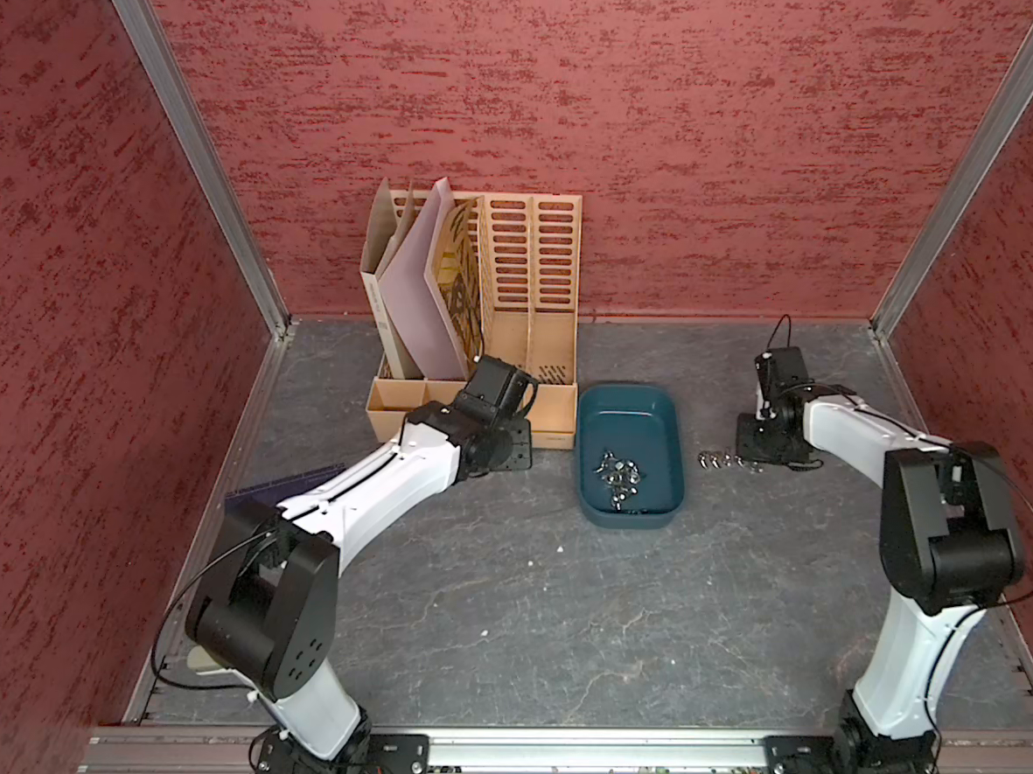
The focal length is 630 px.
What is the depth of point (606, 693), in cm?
81.2
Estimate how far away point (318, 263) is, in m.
1.171
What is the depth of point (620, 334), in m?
1.223
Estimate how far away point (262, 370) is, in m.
1.219
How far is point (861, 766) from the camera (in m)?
0.672
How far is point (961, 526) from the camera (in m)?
0.546
